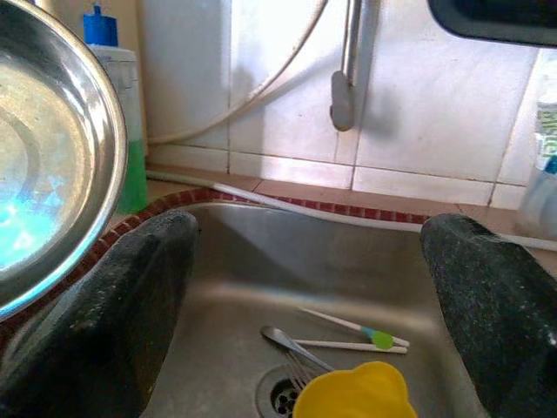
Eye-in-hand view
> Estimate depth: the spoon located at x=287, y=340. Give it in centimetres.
The depth is 42.2 cm.
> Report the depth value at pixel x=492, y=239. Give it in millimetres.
Roughly 76 mm.
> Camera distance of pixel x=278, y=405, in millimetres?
Pixel x=278, y=405 sits about 355 mm away.
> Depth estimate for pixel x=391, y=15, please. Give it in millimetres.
Somewhere near 427 mm.
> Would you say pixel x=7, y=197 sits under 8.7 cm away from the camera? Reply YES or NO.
NO
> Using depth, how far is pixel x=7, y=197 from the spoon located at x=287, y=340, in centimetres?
I get 32.8 cm.
